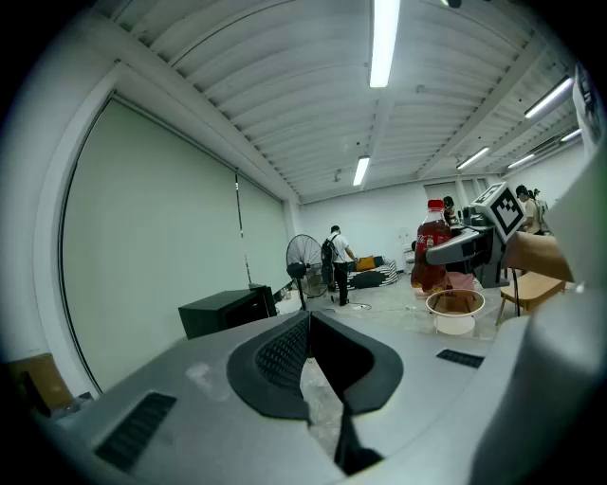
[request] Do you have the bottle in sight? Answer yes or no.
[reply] Yes.
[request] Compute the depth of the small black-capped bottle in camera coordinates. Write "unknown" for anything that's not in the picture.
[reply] unknown
